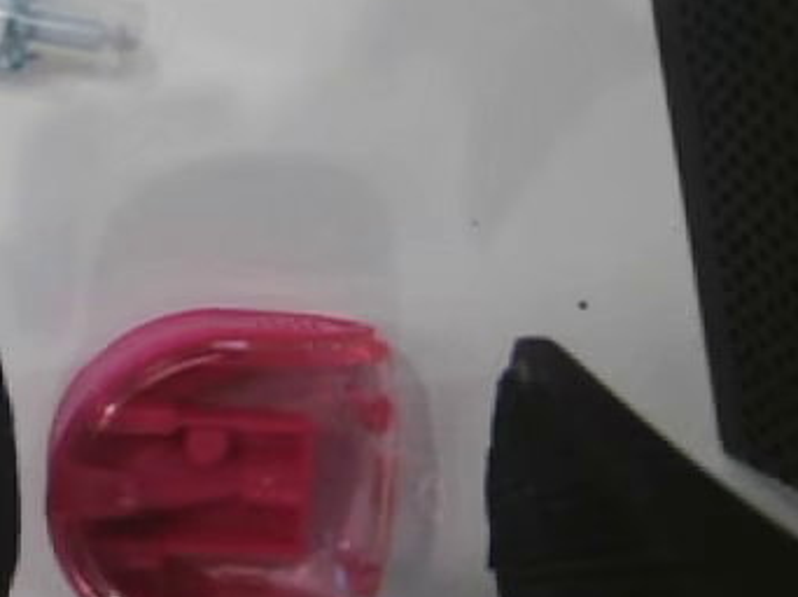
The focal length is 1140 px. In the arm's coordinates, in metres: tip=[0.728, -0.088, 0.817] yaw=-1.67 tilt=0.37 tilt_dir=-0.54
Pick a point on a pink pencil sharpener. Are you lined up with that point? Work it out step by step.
Pink pencil sharpener: pixel (222, 479)
Where the gripper would land: (236, 352)
Gap right in the image ≈ -0.002 m
Gap up in the image ≈ -0.014 m
Image right, in the arm's axes = (cos(yaw), sin(yaw)) = (cos(-1.67), sin(-1.67)) = (-0.099, -0.995)
Image up, in the arm's axes = (-sin(yaw), cos(yaw)) = (0.995, -0.099)
Move = gap right * image right + gap up * image up = -0.002 * (-0.099, -0.995) + (-0.014) * (0.995, -0.099) = (-0.014, 0.003) m
Goal = tip + move = (0.728, -0.088) + (-0.014, 0.003) = (0.714, -0.085) m
Distance to move = sqrt((-0.014)^2 + 0.003^2) = 0.014 m
Lined up (within 0.02 m)? 0.014 < 0.02, so yes
